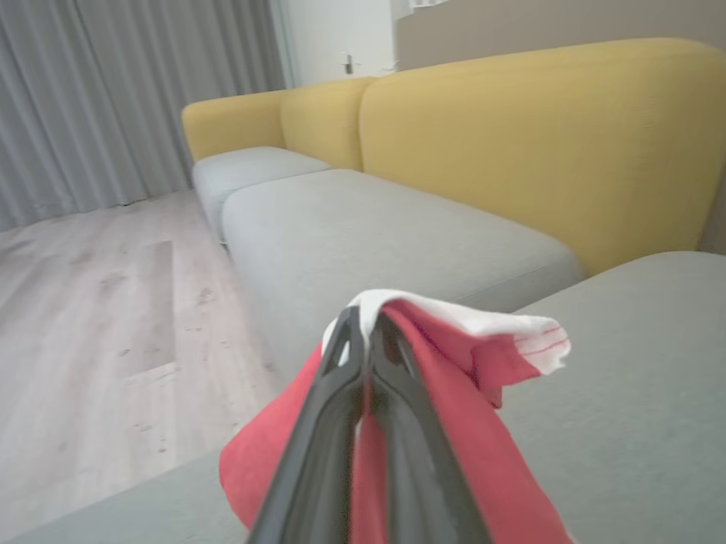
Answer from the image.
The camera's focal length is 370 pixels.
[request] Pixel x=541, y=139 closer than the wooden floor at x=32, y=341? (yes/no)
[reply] Yes
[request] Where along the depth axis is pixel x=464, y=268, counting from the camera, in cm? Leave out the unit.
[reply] 64.2
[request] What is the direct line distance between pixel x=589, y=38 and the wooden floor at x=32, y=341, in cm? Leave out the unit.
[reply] 195.7
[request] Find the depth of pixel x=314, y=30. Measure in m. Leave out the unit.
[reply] 2.423
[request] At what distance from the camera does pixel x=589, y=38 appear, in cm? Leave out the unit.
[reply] 93.7
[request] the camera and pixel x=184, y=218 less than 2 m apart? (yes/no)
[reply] No
